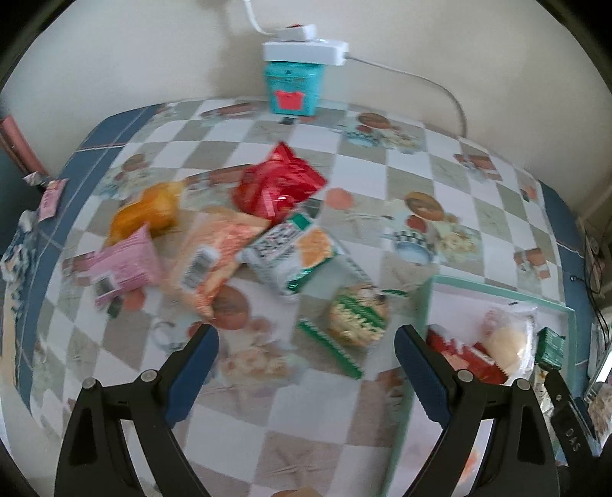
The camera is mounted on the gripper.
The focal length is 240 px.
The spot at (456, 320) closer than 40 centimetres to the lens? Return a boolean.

True

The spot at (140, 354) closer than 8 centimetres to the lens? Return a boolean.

False

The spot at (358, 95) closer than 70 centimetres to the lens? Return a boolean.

True

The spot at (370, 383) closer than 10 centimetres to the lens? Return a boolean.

False

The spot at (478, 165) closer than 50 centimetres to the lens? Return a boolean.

True

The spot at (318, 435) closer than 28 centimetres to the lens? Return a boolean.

True

